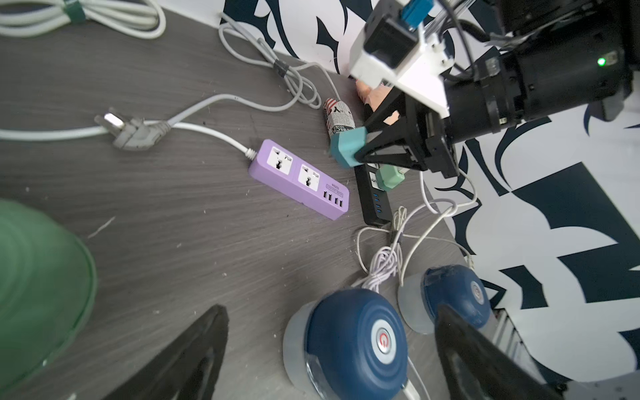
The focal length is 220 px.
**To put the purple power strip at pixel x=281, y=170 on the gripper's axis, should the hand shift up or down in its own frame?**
down

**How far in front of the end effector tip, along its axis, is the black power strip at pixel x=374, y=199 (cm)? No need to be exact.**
31

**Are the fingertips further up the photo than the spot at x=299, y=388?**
yes

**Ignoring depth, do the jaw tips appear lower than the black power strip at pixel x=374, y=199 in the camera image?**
yes

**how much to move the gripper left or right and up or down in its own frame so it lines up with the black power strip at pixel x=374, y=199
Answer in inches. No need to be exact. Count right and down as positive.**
[4, 4]

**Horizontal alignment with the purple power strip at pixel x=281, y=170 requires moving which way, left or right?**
left

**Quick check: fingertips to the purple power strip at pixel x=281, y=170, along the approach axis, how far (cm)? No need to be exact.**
23

